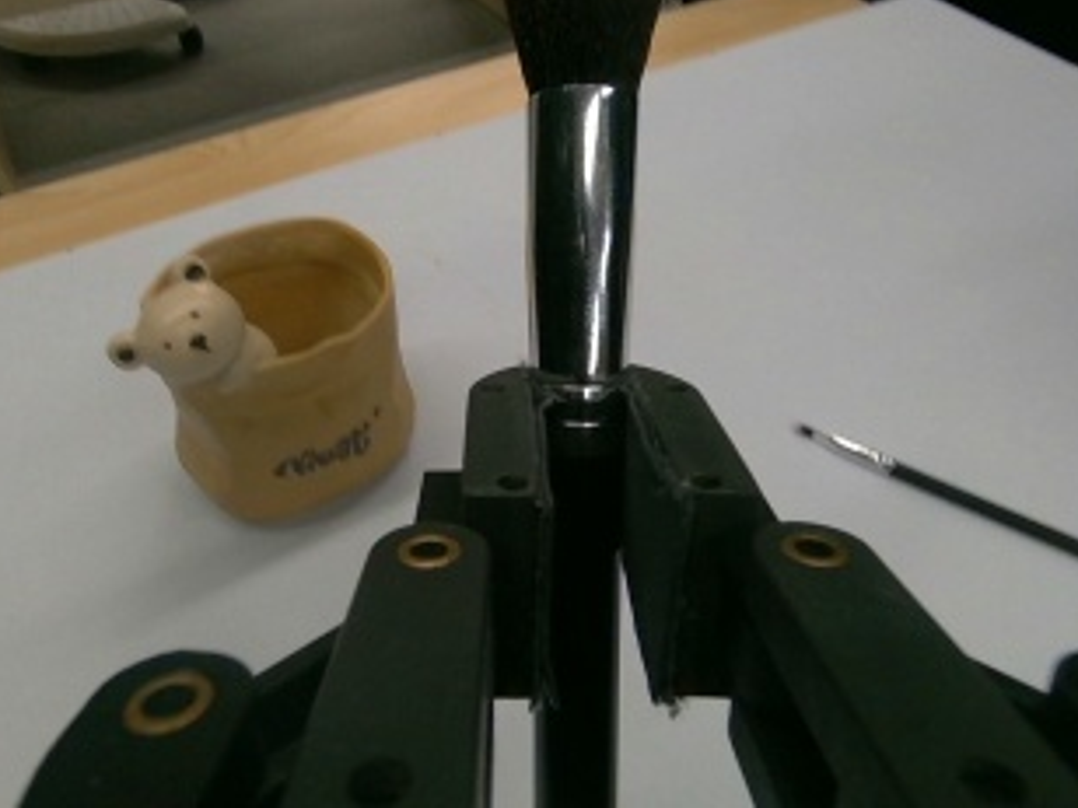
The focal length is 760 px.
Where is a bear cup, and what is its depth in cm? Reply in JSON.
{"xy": [281, 379], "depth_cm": 22.3}
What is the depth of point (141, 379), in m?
0.315
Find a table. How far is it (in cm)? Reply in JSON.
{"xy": [897, 194], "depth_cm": 39.7}
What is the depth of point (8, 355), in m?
0.323
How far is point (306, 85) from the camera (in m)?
1.660
